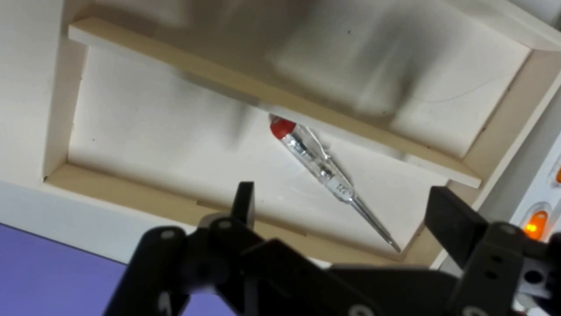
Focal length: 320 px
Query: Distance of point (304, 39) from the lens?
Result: About 180 millimetres from the camera.
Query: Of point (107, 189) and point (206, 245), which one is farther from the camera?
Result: Point (107, 189), I'd say.
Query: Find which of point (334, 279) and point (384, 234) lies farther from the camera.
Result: It's point (384, 234).
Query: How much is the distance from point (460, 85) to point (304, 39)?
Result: I get 102 millimetres.
